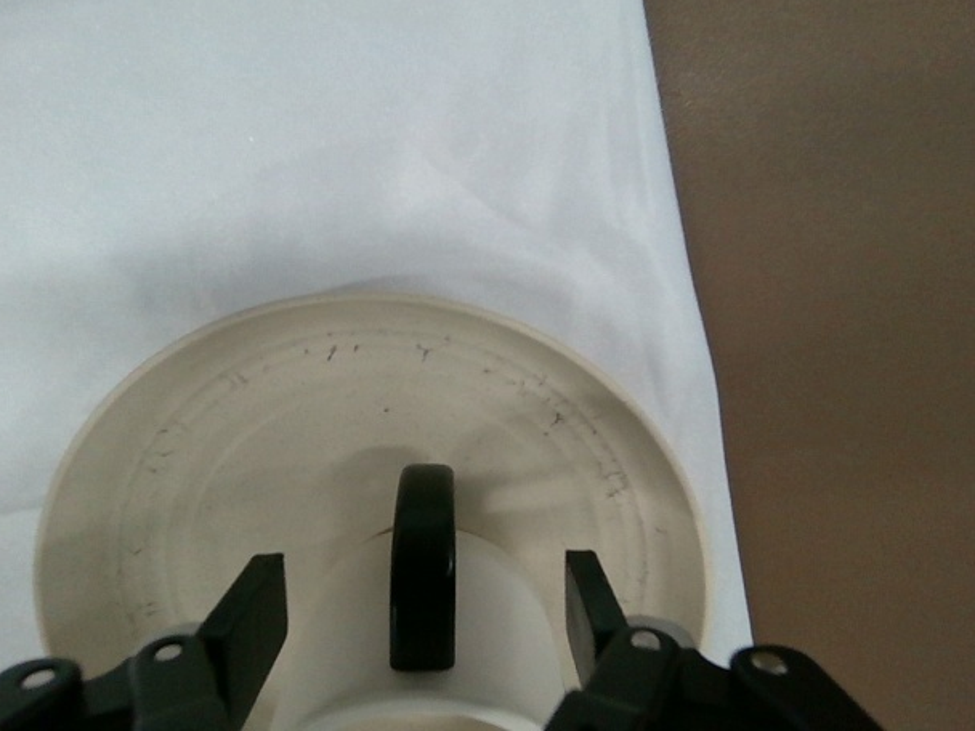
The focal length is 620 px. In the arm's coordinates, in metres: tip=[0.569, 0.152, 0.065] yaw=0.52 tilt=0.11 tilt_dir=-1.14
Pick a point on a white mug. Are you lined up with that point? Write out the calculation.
White mug: pixel (494, 601)
Spot straight below the gripper: (425, 574)
Gap right in the image ≈ 0.019 m
Gap up in the image ≈ -0.027 m
Image right, in the arm's axes = (cos(yaw), sin(yaw)) = (cos(0.52), sin(0.52)) = (0.868, 0.497)
Image up, in the arm's axes = (-sin(yaw), cos(yaw)) = (-0.497, 0.868)
Move = gap right × image right + gap up × image up = 0.019 × (0.868, 0.497) + (-0.027) × (-0.497, 0.868) = (0.030, -0.014) m
Target = tip + move = (0.569, 0.152) + (0.030, -0.014) = (0.599, 0.138) m
Distance to move = √(0.030² + (-0.014)²) = 0.033 m
Lined up (within 0.02 m)? 0.033 ≥ 0.02, so no
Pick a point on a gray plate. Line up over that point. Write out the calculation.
Gray plate: pixel (190, 443)
Spot straight below the gripper: (425, 574)
Gap right in the image ≈ -0.087 m
Gap up in the image ≈ 0.015 m
Image right, in the arm's axes = (cos(yaw), sin(yaw)) = (cos(0.52), sin(0.52)) = (0.868, 0.497)
Image up, in the arm's axes = (-sin(yaw), cos(yaw)) = (-0.497, 0.868)
Move = gap right × image right + gap up × image up = -0.087 × (0.868, 0.497) + 0.015 × (-0.497, 0.868) = (-0.083, -0.030) m
Target = tip + move = (0.569, 0.152) + (-0.083, -0.030) = (0.486, 0.122) m
Distance to move = √((-0.083)² + (-0.030)²) = 0.088 m
Already lined up (within 0.02 m)? 0.088 ≥ 0.02, so no
